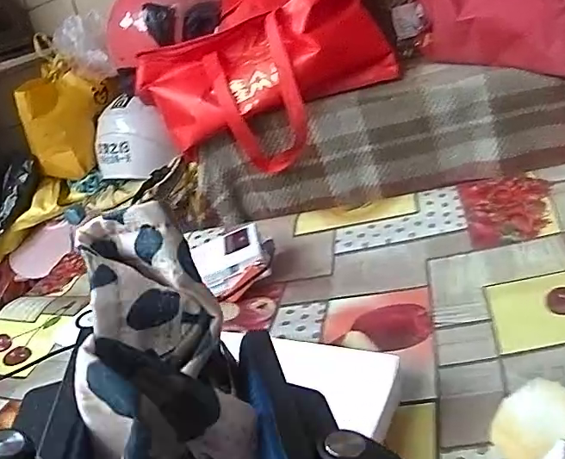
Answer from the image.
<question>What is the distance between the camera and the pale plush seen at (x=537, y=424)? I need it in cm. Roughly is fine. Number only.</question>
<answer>30</answer>
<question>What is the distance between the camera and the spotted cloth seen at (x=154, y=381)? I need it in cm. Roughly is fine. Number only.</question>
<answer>9</answer>
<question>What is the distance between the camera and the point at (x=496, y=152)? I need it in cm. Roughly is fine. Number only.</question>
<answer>75</answer>
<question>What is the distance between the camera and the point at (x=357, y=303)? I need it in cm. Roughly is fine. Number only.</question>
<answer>53</answer>
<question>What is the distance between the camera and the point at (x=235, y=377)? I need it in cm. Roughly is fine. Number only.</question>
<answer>11</answer>
